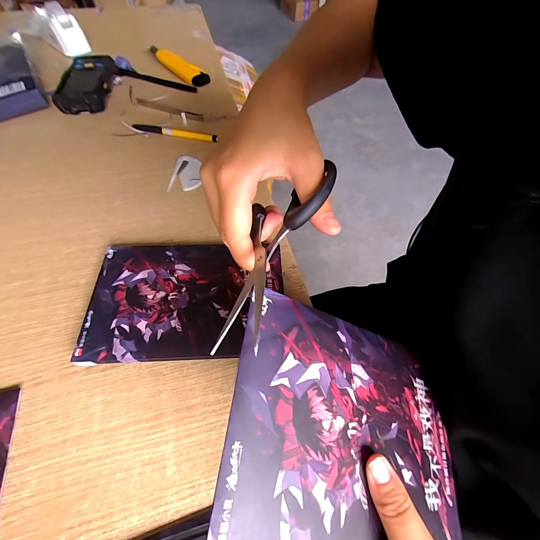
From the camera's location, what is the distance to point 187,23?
2.425 ft

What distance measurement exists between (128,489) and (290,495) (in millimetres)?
150

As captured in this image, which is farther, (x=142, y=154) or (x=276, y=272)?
(x=142, y=154)

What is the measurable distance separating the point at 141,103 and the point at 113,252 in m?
0.336

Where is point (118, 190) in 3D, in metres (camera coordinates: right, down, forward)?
(-0.203, -0.107, 0.375)

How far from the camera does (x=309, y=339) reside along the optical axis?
16.4 cm

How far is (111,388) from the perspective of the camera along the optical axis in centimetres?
24.3

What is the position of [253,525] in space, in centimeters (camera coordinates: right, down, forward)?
(-0.7, 10.6, 11.6)

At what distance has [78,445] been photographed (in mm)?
219

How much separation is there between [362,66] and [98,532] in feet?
1.463

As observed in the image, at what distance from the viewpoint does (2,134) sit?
16.47 inches

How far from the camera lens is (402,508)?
144mm

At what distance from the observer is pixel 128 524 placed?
0.640 ft

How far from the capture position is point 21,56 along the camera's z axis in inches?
18.37

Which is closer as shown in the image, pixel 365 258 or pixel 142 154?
pixel 142 154

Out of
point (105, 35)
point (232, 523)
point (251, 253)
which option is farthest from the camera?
point (105, 35)

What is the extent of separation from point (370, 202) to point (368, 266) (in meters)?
0.446

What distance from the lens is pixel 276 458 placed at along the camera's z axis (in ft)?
0.425

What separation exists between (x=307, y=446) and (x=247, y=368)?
0.166ft

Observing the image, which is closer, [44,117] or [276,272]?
[276,272]

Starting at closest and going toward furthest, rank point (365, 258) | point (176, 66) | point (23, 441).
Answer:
point (23, 441) → point (176, 66) → point (365, 258)

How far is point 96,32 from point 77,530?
1066 mm

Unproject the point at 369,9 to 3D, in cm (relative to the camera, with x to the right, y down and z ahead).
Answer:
(8.9, -23.4, 25.1)
